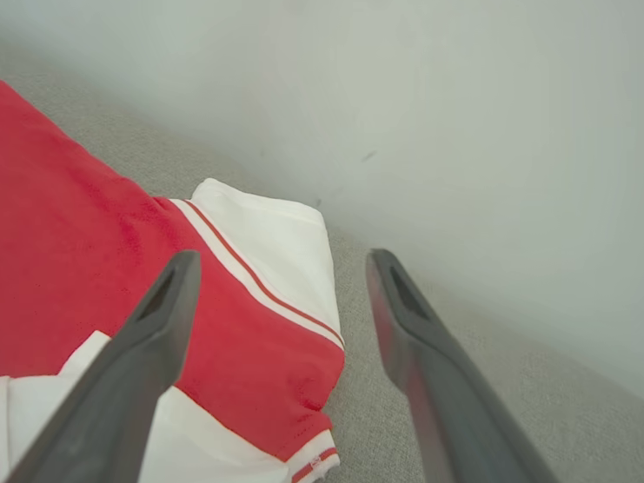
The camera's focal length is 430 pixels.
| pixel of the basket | Can't see any basket. |
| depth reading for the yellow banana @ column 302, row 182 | Not in this picture. |
| farther object (the pale wall @ column 523, row 80 | point column 546, row 226) | Point column 546, row 226. |
